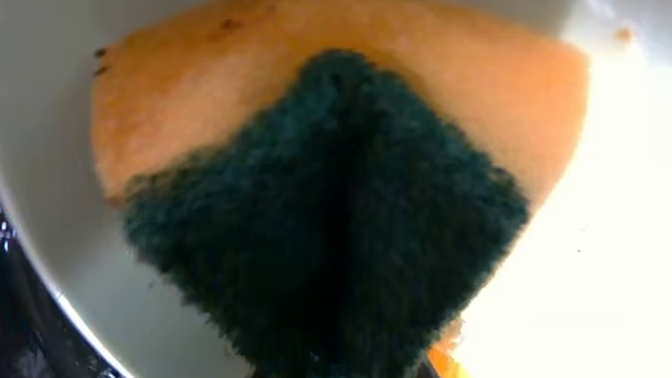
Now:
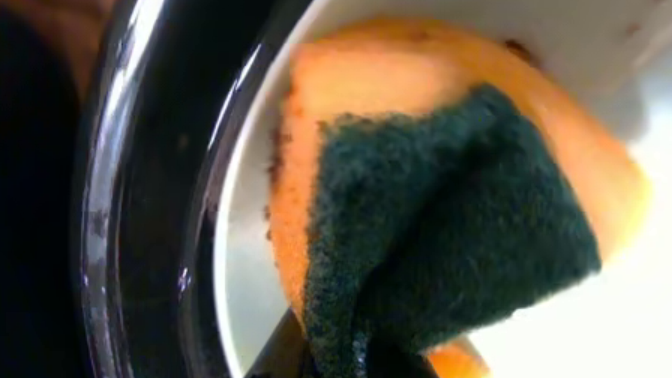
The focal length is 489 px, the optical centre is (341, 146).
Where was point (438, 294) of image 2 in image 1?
moved
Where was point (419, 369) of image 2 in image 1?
on the gripper
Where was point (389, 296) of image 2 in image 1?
moved
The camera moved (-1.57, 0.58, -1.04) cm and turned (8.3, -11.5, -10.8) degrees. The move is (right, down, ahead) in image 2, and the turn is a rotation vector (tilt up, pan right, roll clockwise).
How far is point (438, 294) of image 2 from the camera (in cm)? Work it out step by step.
Match in image 1: it moved, so can't triangulate
Depth ≈ 7.5 cm
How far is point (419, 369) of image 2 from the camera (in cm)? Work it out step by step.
Match in image 1: it moves with the camera, so can't triangulate
Depth ≈ 6.4 cm
